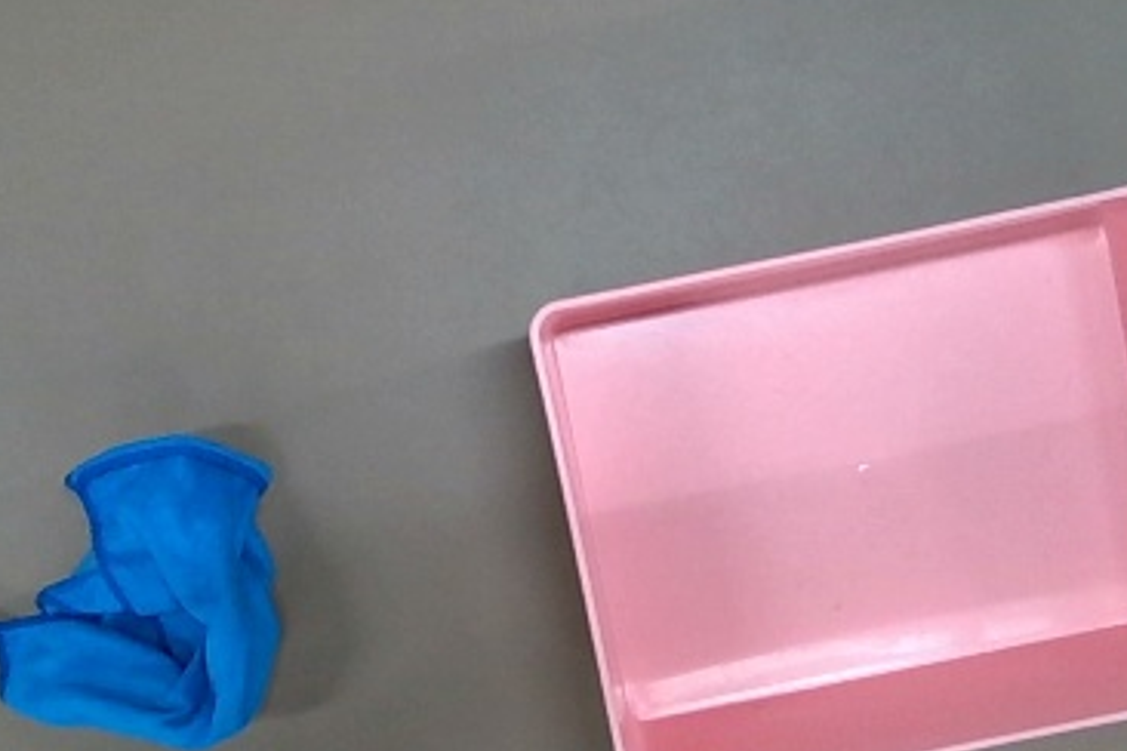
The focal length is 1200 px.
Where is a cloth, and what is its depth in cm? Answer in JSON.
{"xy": [152, 644], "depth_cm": 63.5}
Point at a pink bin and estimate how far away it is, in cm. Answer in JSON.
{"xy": [919, 497], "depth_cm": 63.6}
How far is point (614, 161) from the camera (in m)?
0.628
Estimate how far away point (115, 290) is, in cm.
63.6
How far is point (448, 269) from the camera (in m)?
0.633
